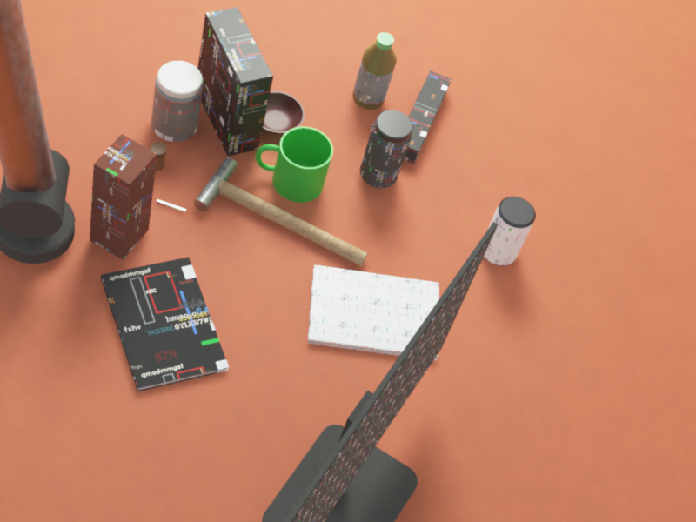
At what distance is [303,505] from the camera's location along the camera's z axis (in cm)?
169.0

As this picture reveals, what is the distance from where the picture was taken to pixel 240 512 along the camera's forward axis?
2126 mm

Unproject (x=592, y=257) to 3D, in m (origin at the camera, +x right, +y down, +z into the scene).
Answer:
(0.435, -0.007, 2.522)

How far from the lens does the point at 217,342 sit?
2272 mm

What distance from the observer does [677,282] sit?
252.5cm

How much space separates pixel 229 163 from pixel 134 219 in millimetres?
245

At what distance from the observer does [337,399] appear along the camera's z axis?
7.432 ft

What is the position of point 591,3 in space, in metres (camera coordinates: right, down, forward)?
(0.495, -0.523, 2.891)

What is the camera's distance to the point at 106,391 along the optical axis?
2199mm

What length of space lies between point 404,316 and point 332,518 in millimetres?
391

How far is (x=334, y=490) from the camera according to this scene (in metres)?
1.928

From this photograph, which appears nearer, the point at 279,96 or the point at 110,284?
the point at 110,284

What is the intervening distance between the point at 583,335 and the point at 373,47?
2.059ft

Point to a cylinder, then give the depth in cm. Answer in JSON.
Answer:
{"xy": [162, 154], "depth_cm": 242.2}

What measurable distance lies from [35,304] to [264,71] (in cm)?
53.5

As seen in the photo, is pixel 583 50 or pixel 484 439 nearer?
pixel 484 439

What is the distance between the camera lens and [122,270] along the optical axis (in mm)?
2329

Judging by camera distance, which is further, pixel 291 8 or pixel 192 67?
pixel 291 8
